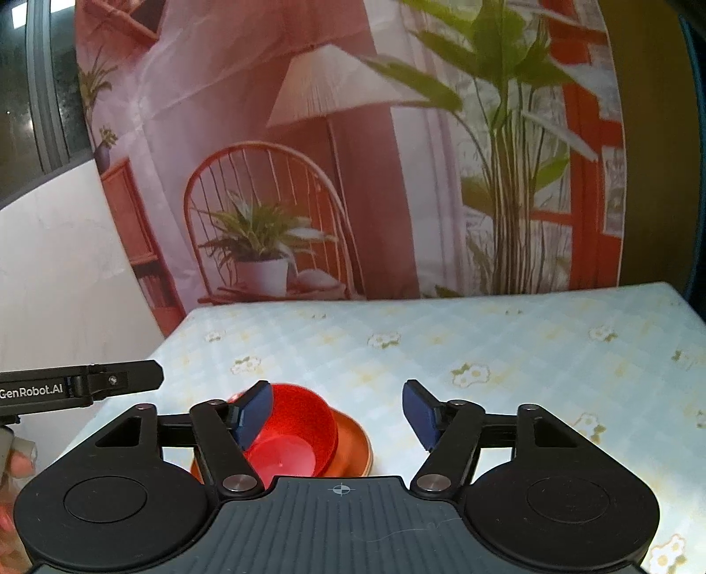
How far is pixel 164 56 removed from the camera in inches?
19.68

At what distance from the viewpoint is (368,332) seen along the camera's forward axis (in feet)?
1.583

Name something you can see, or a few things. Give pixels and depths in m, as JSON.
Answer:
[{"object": "orange plate", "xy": [355, 446], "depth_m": 0.254}, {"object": "red bowl", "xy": [293, 435], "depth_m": 0.295}, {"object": "white wall", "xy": [66, 274], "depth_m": 0.829}]

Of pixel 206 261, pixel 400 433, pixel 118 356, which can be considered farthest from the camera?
pixel 118 356

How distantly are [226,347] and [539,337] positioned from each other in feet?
1.575

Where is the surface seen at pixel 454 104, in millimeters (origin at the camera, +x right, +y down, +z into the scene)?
(180, -313, 416)

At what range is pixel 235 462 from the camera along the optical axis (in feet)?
0.210

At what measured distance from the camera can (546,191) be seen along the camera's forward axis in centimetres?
42.7

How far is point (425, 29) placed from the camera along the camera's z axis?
358mm

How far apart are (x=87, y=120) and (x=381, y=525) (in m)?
1.144

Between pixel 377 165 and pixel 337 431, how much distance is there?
432 mm

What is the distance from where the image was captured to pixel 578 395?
276 millimetres

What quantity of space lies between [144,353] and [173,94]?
914 mm

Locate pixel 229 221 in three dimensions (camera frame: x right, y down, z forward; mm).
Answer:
(-235, -188, 681)

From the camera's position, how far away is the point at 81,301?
886 mm

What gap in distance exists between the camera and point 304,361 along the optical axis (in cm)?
45.3

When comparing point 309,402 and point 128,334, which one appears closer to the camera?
point 309,402

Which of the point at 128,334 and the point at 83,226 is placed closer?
the point at 83,226
